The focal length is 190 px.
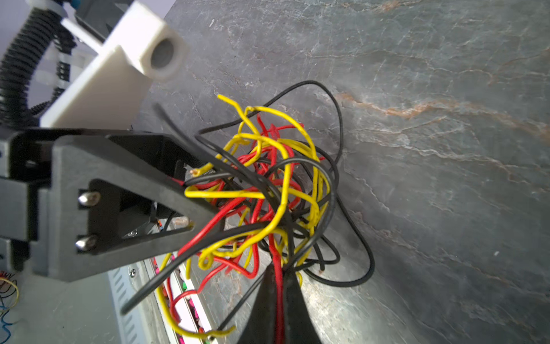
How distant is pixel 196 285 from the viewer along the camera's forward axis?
8.61 inches

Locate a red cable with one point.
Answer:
[279, 286]

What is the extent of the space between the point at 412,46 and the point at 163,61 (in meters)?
0.207

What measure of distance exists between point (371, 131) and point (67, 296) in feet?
1.658

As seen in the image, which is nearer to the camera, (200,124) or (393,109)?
(393,109)

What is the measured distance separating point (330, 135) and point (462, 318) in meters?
0.152

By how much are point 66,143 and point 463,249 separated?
0.231m

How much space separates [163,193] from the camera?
0.318 feet

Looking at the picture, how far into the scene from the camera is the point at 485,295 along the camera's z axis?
0.399 feet

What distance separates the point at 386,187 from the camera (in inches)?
6.26

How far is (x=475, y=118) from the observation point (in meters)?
0.145

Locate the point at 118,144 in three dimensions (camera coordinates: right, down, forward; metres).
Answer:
(-0.096, -0.012, 0.116)

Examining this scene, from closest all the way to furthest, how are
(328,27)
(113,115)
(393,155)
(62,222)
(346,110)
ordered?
(62,222) < (113,115) < (393,155) < (346,110) < (328,27)

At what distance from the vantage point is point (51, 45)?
106 mm

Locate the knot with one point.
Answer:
[268,193]

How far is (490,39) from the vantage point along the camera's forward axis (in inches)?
6.00

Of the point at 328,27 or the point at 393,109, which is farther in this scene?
the point at 328,27

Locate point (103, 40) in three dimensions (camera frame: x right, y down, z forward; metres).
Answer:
(-0.098, -0.065, 0.108)

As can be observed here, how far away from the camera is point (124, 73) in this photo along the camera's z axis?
116 millimetres
